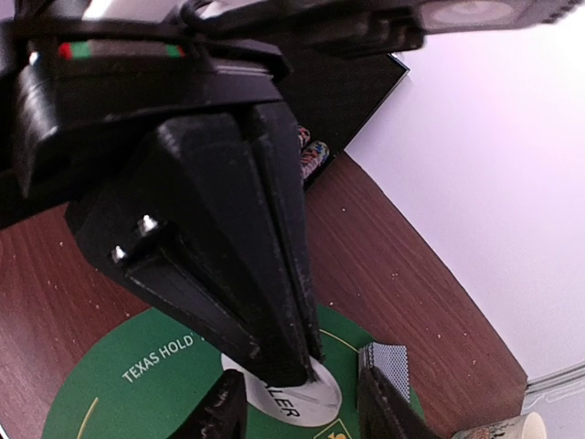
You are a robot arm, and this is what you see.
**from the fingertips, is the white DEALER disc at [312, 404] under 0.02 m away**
Yes

